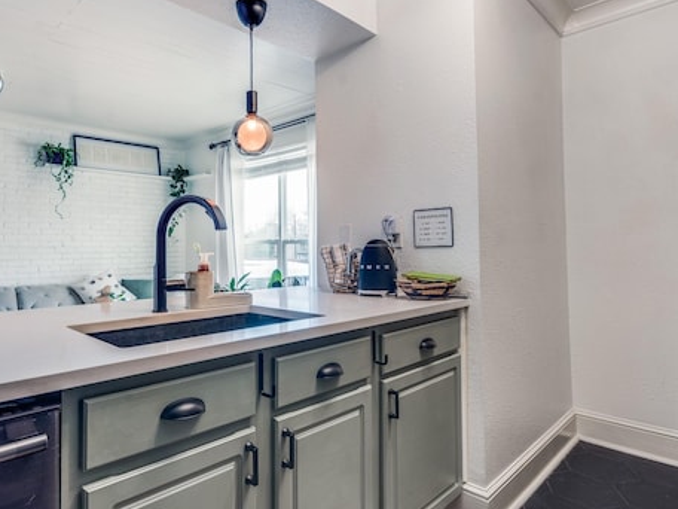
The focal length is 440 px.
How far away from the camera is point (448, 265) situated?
198 cm

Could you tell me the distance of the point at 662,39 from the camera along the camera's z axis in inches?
97.7

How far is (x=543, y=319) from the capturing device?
2.43 meters

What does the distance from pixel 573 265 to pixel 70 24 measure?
3271 mm

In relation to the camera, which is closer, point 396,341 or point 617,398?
point 396,341

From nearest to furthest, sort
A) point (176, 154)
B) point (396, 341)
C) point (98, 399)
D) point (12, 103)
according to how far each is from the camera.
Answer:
point (98, 399) < point (396, 341) < point (12, 103) < point (176, 154)

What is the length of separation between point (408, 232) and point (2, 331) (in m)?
1.60

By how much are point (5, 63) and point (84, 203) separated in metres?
1.88

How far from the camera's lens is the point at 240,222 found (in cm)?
480

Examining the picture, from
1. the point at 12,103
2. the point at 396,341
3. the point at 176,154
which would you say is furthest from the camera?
the point at 176,154

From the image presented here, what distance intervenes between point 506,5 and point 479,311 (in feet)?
4.68

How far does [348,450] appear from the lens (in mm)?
1334

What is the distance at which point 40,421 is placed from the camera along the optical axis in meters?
0.70

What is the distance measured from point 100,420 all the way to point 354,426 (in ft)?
2.56

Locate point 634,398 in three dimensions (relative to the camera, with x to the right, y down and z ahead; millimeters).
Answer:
(1542, 753, 2606)

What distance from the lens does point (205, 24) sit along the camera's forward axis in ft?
8.25

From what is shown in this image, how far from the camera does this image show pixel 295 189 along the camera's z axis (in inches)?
175

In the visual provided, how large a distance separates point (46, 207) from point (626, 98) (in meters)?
4.79

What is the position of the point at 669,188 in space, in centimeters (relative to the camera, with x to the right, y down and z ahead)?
(168, -35, 248)

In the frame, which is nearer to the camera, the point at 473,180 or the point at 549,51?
the point at 473,180

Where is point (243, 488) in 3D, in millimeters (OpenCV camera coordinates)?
(-226, 541, 1034)

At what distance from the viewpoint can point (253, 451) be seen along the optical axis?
1.05 m
